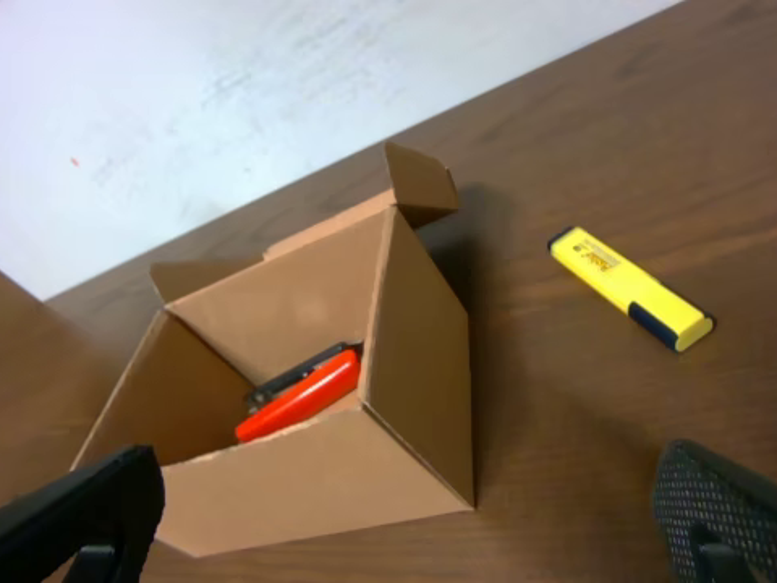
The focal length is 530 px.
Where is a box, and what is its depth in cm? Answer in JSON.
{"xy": [423, 389], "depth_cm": 24.7}
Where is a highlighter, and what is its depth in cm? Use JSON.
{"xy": [632, 290], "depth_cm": 27.6}
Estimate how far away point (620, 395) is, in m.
0.255
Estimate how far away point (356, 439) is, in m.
0.214
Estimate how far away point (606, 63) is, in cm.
48.8
